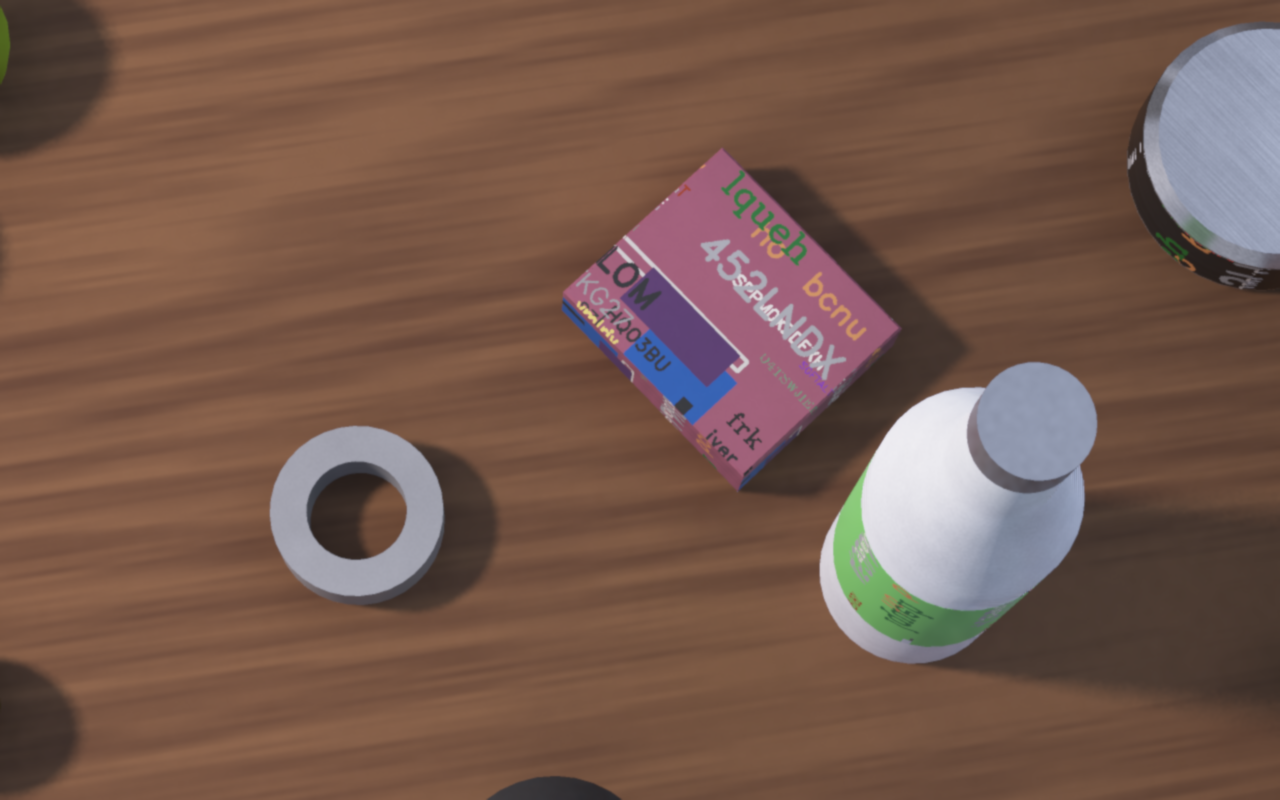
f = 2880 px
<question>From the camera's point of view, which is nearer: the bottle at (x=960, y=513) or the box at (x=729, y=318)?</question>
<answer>bottle</answer>
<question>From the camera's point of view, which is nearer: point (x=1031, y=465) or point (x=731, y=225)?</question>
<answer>point (x=1031, y=465)</answer>
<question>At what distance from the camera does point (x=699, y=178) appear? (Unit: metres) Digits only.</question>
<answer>0.938</answer>
